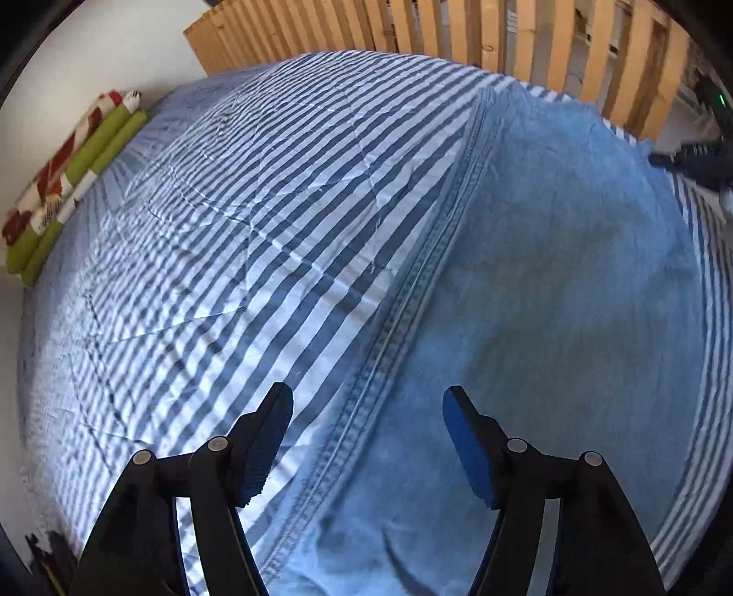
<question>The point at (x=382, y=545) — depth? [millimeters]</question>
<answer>Estimated at 114 millimeters.</answer>
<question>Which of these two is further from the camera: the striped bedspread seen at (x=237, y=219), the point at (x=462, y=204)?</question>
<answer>The farther one is the striped bedspread seen at (x=237, y=219).</answer>
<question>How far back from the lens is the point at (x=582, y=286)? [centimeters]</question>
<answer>I'd estimate 14.4 centimeters.</answer>
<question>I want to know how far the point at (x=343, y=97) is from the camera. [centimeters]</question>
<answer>Roughly 28.3 centimeters.</answer>
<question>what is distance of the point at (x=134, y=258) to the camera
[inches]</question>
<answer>It's roughly 10.1 inches from the lens.</answer>
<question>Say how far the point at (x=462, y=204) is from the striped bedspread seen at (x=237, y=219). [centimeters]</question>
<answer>roughly 19.1 centimeters</answer>
